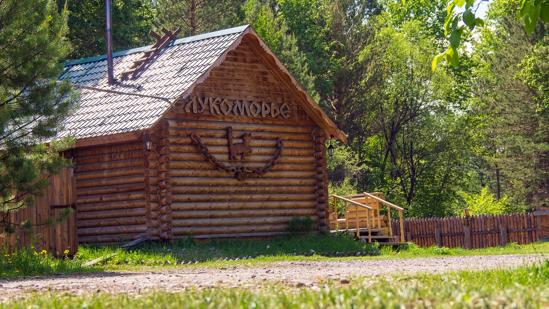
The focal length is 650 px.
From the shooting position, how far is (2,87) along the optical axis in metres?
12.0

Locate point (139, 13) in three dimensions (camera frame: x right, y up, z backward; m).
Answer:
(-7.89, 8.19, -38.12)

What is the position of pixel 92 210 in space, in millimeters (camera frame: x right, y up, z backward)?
(-5139, -1588, -18422)

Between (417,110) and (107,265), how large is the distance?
116ft

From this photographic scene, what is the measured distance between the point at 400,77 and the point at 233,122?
93.8 feet

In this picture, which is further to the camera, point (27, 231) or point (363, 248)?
point (363, 248)

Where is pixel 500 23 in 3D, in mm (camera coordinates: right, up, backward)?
(16459, 9551, -47688)

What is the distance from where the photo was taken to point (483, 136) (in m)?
44.8

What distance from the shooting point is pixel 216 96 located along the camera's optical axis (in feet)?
61.0

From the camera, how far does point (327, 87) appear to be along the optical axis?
40312mm

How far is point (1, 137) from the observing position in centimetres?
1207

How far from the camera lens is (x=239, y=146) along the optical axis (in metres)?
18.7

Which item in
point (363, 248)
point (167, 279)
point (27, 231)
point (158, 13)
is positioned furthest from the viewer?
point (158, 13)

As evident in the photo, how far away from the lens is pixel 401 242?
21.9 m

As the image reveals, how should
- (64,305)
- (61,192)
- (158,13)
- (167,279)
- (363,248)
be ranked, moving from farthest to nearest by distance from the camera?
(158,13), (363,248), (61,192), (167,279), (64,305)

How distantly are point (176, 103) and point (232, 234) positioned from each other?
158 inches

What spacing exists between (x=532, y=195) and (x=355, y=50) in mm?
14354

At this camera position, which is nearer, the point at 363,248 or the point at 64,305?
the point at 64,305

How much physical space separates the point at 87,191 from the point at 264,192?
507cm

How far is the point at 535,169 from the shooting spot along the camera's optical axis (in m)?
36.8

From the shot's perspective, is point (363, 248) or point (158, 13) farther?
point (158, 13)

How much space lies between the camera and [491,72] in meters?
41.3

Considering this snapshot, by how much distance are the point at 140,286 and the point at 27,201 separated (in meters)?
5.44
